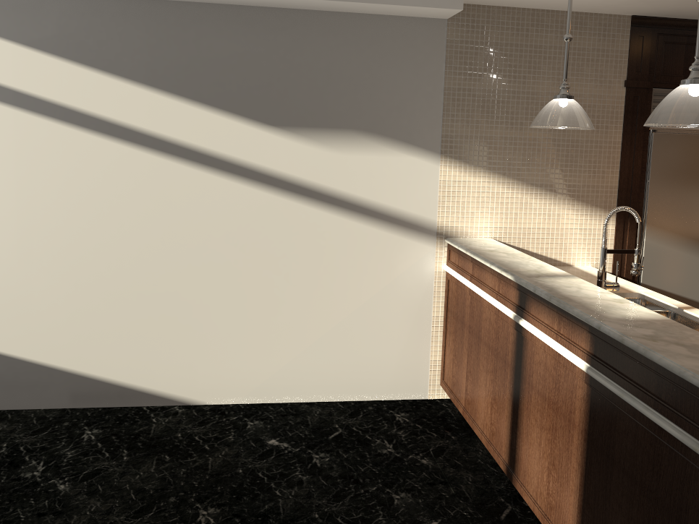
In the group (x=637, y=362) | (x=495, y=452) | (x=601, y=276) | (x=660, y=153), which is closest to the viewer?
(x=637, y=362)

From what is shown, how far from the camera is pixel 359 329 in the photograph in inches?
166

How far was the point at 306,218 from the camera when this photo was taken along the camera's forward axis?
158 inches

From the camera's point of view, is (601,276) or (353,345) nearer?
(601,276)

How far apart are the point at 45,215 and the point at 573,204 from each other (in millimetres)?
3342

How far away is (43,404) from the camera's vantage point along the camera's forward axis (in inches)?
158

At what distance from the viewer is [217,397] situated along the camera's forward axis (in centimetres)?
417

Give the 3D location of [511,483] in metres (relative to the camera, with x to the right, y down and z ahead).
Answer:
(0.83, 1.12, 3.38)

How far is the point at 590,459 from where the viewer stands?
2.48 metres

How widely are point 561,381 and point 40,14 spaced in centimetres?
338

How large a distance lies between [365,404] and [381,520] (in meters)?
1.25

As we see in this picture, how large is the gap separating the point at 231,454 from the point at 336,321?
105 centimetres

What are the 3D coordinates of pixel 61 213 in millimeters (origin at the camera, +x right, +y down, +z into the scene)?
(-1712, -289, 3798)

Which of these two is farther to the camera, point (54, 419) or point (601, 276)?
point (54, 419)

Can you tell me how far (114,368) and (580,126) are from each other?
3.05 meters

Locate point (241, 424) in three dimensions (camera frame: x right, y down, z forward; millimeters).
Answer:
(-641, 958, 3912)

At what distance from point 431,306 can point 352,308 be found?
53cm

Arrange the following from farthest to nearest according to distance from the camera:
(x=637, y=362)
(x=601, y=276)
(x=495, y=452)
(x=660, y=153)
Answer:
(x=660, y=153) > (x=495, y=452) > (x=601, y=276) > (x=637, y=362)

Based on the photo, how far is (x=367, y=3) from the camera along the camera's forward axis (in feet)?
11.6

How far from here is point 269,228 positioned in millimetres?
3998

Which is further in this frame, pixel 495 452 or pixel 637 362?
pixel 495 452

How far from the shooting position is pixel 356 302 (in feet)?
13.7

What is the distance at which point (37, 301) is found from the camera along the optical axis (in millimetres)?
3882
